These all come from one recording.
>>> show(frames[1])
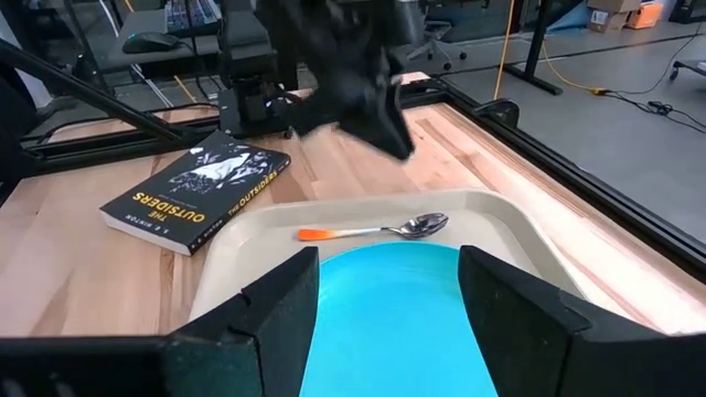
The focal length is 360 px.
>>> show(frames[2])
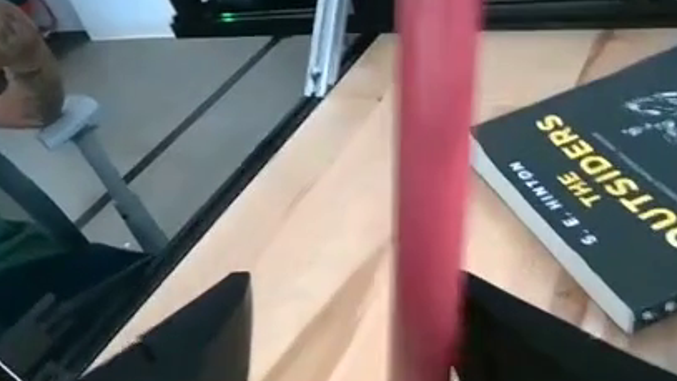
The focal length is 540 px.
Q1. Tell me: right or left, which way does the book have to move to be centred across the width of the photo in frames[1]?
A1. Right

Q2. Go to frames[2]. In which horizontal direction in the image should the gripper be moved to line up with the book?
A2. Right

